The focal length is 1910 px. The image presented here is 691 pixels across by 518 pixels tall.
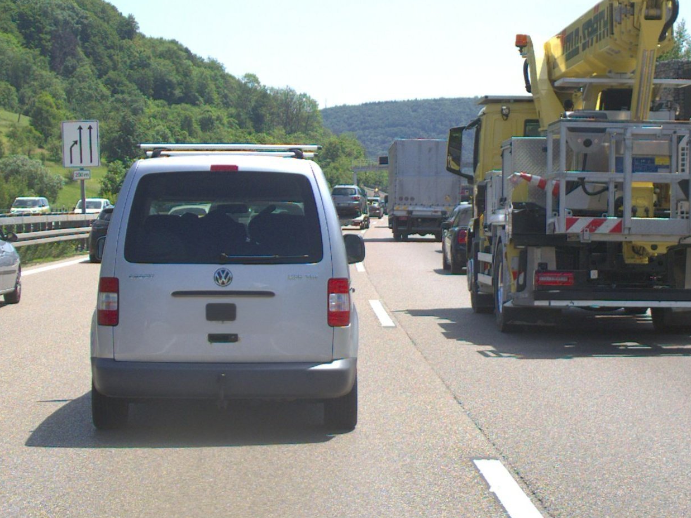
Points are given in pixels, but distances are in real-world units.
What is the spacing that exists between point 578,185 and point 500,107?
6.40 m

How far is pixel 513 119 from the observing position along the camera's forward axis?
25581mm

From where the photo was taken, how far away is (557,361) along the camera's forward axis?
1810cm

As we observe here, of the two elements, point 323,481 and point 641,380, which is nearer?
point 323,481

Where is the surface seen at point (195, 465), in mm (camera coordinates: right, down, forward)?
(-864, 1178, 11016)

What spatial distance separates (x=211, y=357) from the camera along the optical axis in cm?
1163

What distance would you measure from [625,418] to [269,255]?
3.10 m

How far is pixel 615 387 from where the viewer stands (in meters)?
15.7

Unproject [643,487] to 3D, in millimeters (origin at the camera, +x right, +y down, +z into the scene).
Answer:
(1564, 1191, 10113)

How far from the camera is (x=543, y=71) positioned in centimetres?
2666

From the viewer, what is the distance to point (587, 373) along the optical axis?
16740 mm

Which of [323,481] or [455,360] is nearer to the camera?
[323,481]

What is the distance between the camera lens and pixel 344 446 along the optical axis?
11.8 m

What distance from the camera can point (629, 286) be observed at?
20.3 m

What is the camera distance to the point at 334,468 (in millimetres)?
10891

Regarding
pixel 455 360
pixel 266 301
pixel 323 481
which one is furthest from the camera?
pixel 455 360

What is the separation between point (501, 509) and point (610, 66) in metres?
12.7

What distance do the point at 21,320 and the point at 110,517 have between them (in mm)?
14970

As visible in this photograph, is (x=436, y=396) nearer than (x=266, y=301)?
No

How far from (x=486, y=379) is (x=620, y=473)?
5.47 metres

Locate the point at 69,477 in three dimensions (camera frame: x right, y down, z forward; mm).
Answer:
(-1522, 1196, 10544)

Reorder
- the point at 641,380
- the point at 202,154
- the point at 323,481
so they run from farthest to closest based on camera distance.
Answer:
1. the point at 641,380
2. the point at 202,154
3. the point at 323,481

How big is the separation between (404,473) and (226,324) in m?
1.48
